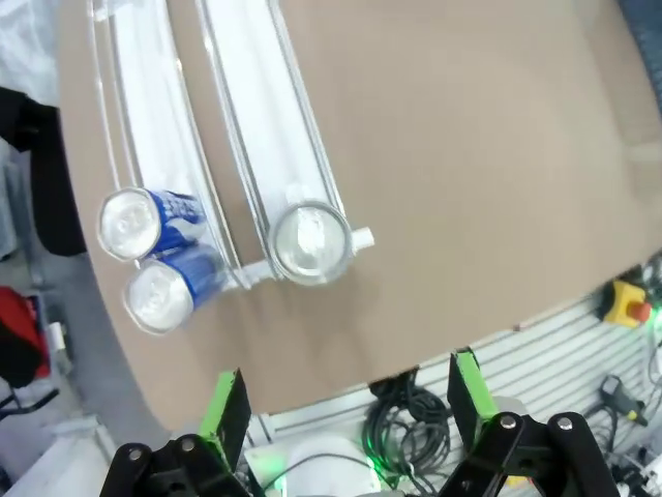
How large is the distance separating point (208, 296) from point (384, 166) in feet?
0.727

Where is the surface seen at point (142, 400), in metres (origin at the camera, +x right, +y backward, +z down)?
(-0.733, -1.255, 0.563)

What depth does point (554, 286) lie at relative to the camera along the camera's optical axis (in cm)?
42.0

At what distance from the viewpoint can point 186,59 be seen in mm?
353

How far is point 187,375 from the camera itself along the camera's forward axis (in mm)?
389

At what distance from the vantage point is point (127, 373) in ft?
4.066

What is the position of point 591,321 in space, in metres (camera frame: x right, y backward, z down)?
(0.488, -0.580, 0.125)

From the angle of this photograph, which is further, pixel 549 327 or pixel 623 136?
pixel 549 327

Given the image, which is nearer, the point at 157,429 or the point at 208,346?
the point at 208,346

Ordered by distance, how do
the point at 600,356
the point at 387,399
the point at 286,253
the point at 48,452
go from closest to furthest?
1. the point at 286,253
2. the point at 387,399
3. the point at 600,356
4. the point at 48,452

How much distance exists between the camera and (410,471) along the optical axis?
52.5 cm

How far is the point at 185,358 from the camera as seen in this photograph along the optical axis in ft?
1.271

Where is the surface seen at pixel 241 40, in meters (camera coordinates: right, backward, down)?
(-0.098, -0.355, -0.232)

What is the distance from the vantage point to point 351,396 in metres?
0.551

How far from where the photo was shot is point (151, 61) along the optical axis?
34.6 cm

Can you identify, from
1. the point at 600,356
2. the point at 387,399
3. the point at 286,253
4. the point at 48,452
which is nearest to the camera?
the point at 286,253

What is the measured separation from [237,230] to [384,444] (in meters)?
0.404

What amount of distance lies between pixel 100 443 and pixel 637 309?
1.827m

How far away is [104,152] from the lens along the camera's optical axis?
35.6 cm

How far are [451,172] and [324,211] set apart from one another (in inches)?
8.45

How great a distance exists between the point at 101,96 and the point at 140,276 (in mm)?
259

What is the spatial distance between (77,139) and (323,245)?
33.4cm
